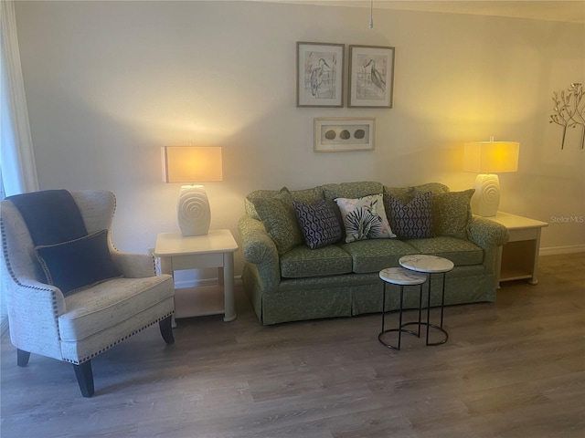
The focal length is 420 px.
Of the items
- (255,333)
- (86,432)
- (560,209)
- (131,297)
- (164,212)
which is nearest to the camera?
(86,432)

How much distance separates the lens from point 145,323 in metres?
2.54

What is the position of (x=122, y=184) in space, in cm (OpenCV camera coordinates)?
(-141, -28, 350)

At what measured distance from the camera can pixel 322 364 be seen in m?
2.53

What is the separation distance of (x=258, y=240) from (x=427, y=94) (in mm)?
2317

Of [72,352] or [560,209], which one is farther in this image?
[560,209]

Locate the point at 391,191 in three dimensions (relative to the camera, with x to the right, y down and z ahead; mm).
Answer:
(888, -250, 3773)

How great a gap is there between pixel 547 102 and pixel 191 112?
361 centimetres

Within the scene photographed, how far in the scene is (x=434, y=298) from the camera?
3.27 metres

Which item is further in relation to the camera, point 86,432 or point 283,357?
point 283,357

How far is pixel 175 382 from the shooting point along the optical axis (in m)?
2.35

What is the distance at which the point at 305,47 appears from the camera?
363cm

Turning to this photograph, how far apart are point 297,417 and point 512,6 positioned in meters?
3.86

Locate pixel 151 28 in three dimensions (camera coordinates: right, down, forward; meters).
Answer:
(-1.12, -1.51, 3.34)

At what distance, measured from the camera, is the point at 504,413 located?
208 cm

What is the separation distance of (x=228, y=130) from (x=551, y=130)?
11.2 ft

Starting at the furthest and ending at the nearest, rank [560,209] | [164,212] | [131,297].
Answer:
[560,209]
[164,212]
[131,297]

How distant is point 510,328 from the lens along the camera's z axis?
2.96 m

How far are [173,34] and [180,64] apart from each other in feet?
0.76

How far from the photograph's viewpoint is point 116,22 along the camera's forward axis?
328 centimetres

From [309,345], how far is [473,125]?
2845 millimetres

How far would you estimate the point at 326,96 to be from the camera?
3.77 m

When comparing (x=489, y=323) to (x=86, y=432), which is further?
(x=489, y=323)
